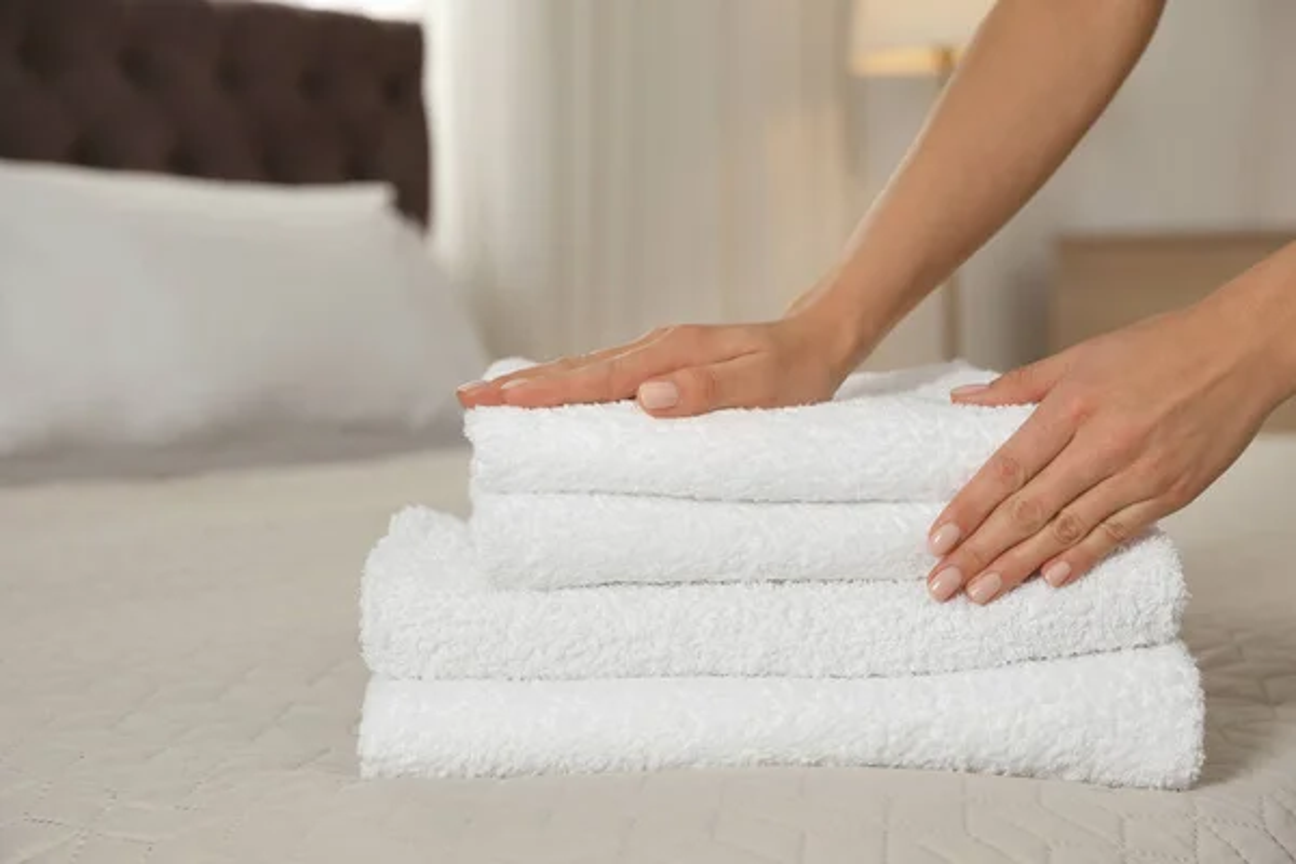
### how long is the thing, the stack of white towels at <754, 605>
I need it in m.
0.347

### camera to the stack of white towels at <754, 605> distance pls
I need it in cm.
106.1

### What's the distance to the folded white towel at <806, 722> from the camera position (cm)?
104.9

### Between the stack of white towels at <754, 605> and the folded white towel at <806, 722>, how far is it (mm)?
54

